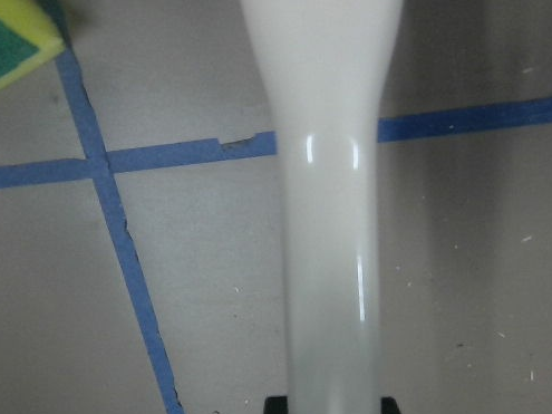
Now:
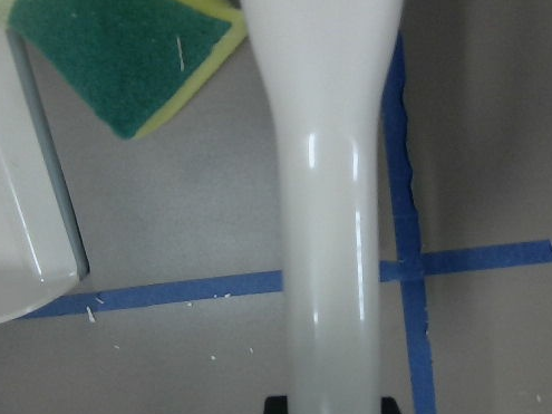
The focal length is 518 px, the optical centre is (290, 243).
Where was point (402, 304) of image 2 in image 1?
[99, 201]
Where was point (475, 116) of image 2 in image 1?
[126, 14]
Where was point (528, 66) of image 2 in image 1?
out of view
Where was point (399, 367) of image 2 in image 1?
[110, 261]
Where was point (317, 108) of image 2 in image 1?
moved
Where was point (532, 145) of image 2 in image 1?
[184, 45]
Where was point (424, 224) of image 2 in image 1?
[102, 123]
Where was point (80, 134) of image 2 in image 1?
out of view
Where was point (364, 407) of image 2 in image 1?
moved
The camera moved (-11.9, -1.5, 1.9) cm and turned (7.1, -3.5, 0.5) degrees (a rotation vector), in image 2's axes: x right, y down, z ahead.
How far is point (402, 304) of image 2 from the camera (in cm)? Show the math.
Same point in image 1: (99, 201)
Lens distortion: small
Corrected for the turn = (99, 201) rotated by (-7.1, 3.5, -0.5) degrees = (135, 267)
Disparity in x = 135 - 402 = -267 px
Pixels from centre = 135 - 290 = -155 px
Depth = (focal length * move right - pixels from centre * move ahead) / disparity = (518 * (-11.9) - (-155) * 1.9) / (-267) = (-6164.2 - (-294.5)) / (-267) = -5869.7 / (-267) = 22.0 cm
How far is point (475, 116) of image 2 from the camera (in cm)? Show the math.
Same point in image 1: (126, 14)
Lens distortion: small
Corrected for the turn = (126, 14) rotated by (-7.1, 3.5, -0.5) degrees = (165, 91)
Disparity in x = 165 - 475 = -310 px
Pixels from centre = 165 - 290 = -125 px
Depth = (focal length * move right - pixels from centre * move ahead) / disparity = (518 * (-11.9) - (-125) * 1.9) / (-310) = (-6164.2 - (-237.5)) / (-310) = -5926.7 / (-310) = 19.1 cm
